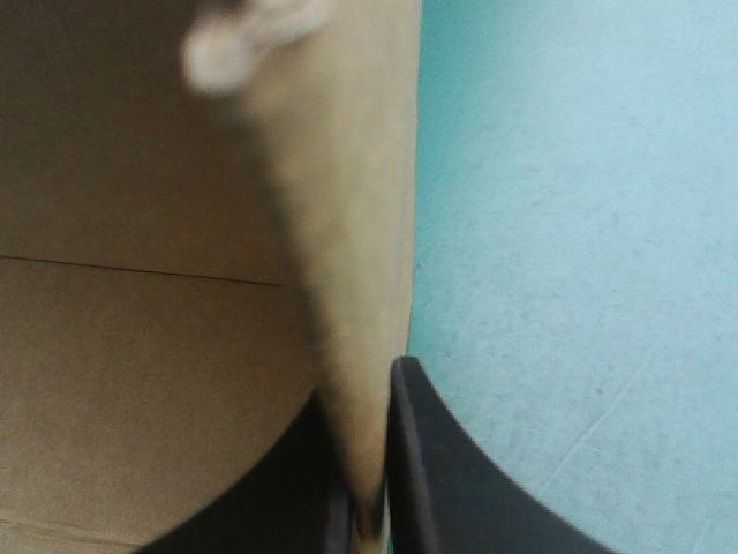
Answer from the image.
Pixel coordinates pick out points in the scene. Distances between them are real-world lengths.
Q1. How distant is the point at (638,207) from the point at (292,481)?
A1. 7.7 inches.

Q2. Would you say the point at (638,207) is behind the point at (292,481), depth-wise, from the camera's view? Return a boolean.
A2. True

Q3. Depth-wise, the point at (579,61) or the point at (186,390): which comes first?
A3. The point at (186,390).

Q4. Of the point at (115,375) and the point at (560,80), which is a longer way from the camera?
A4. The point at (560,80).

